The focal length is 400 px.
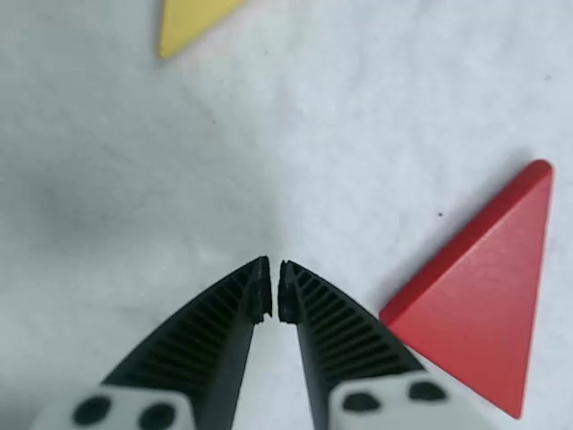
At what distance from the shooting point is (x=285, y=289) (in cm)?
11.1

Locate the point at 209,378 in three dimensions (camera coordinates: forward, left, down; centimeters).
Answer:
(8.1, 1.8, 3.3)

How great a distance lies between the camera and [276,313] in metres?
0.133

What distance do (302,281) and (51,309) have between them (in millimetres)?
86

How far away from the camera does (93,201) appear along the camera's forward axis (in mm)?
119

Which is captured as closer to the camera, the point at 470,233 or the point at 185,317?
the point at 185,317

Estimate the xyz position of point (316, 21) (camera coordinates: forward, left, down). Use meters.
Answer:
(0.100, -0.005, -0.048)

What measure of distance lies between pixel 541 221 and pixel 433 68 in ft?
0.169

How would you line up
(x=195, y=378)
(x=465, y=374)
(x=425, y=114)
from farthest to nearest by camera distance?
1. (x=465, y=374)
2. (x=425, y=114)
3. (x=195, y=378)

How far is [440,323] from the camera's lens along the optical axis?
0.124m

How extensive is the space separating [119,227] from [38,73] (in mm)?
46

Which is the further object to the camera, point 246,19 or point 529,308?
point 529,308

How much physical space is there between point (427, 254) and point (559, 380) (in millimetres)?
70

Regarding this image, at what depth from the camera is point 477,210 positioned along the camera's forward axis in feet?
0.384

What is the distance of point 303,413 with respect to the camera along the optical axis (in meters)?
0.148

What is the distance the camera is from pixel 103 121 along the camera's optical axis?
0.111 m

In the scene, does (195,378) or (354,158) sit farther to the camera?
(354,158)

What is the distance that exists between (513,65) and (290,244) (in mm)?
76

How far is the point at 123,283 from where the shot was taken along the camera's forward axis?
5.11 inches

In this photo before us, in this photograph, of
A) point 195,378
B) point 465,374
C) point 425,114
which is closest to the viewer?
point 195,378

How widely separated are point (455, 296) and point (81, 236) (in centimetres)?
11.4

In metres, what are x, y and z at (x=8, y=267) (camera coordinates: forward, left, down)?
(0.129, 0.092, 0.017)

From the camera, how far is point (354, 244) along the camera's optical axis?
0.402ft
